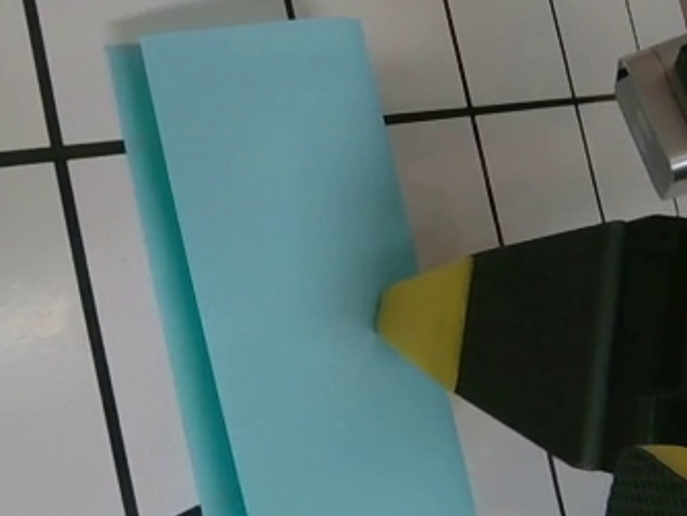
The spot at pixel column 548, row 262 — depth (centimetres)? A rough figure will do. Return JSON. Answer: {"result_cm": 21}
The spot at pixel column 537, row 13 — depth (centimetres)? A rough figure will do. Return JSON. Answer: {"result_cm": 41}
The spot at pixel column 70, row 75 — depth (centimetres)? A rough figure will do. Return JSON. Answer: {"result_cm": 20}
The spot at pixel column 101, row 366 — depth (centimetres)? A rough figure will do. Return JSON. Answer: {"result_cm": 20}
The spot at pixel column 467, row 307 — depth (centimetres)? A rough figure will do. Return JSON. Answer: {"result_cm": 22}
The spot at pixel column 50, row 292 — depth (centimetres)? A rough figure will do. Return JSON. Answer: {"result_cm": 19}
